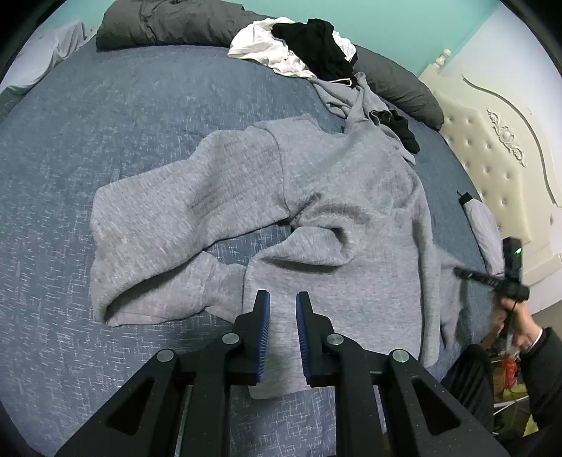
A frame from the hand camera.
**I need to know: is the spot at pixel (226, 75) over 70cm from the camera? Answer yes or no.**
no

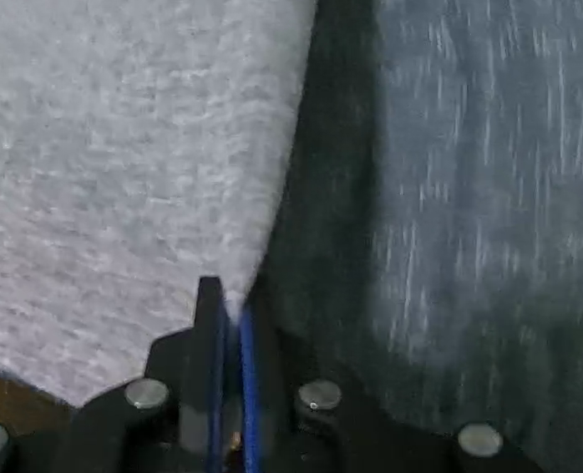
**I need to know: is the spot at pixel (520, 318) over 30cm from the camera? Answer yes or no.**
no

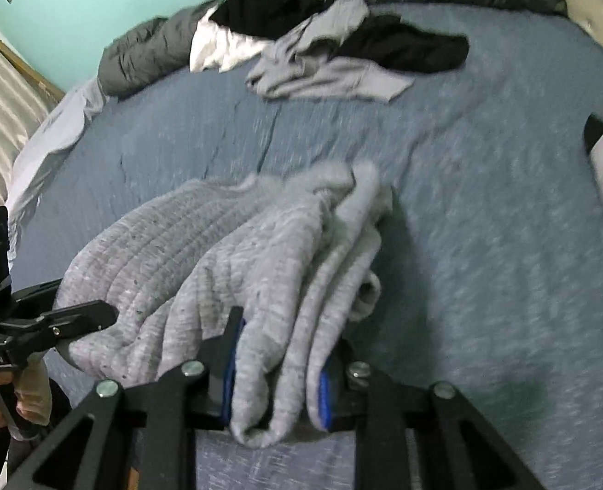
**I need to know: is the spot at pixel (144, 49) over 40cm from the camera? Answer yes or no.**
yes

